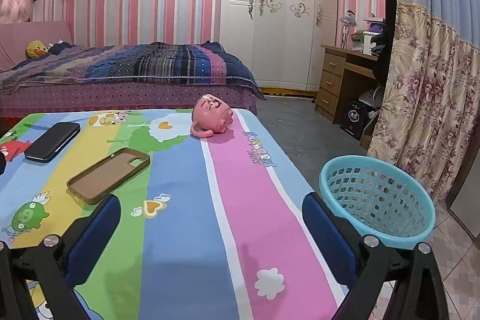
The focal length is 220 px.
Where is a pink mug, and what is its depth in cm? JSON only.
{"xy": [212, 116], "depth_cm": 47.8}
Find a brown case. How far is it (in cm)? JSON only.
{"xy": [101, 178], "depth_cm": 33.1}
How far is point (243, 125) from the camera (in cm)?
54.0
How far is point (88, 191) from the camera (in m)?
0.30
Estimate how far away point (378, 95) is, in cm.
149.2
